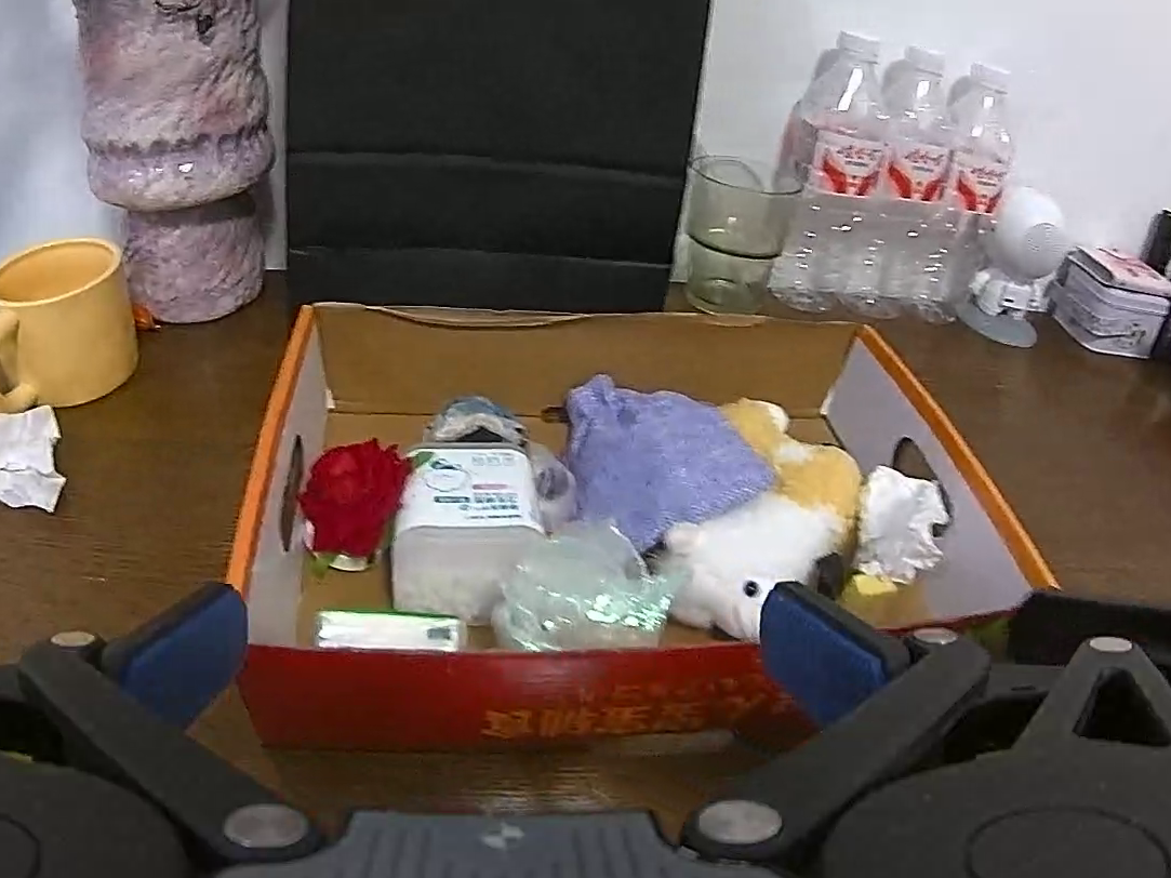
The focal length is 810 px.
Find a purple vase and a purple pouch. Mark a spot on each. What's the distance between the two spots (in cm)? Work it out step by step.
Purple vase: at (175, 89), depth ≈ 44.9 cm
Purple pouch: at (662, 460), depth ≈ 37.8 cm
Gap across the image ≈ 35.7 cm
Depth gap = 44.9 - 37.8 = 7.1 cm
Straight-line distance = sqrt(gap across the image^2 + depth gap^2) = sqrt(35.7^2 + 7.1^2) = 36.4 cm
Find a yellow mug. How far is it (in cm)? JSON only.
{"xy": [62, 333], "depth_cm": 43.7}
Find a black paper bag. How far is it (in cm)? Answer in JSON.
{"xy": [500, 30], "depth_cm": 45.3}
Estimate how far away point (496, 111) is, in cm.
48.0
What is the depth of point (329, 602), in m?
0.356
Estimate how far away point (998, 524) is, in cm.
32.6
